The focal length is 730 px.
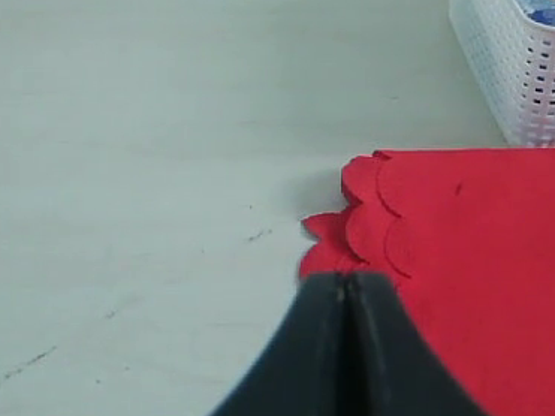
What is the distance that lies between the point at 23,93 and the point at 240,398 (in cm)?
45.1

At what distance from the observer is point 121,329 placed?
342mm

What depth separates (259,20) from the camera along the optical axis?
0.561m

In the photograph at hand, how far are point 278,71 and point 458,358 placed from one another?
0.843 feet

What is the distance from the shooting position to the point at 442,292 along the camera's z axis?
13.41 inches

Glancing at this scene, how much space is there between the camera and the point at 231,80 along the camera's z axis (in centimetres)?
49.7

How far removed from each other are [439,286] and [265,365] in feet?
0.871

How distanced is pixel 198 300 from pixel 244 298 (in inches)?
0.84

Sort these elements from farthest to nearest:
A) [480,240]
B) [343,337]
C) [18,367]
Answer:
[480,240] → [18,367] → [343,337]

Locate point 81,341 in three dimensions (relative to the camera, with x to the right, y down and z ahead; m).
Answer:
(-0.084, 0.057, 0.339)

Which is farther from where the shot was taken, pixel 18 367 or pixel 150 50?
pixel 150 50

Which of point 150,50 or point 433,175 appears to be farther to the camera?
point 150,50

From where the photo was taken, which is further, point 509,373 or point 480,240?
point 480,240

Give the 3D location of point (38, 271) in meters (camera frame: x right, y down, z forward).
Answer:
(-0.114, 0.029, 0.373)

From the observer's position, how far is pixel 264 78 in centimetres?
49.7

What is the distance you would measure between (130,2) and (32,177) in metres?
0.219

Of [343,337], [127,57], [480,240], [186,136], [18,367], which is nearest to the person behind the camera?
[343,337]

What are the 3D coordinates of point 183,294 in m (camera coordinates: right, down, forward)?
(-0.043, 0.039, 0.356)

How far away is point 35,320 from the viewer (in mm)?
350

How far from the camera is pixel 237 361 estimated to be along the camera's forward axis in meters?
0.326

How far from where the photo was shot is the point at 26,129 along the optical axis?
463 mm

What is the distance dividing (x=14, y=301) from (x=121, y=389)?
76 millimetres

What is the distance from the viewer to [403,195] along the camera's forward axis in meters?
0.377
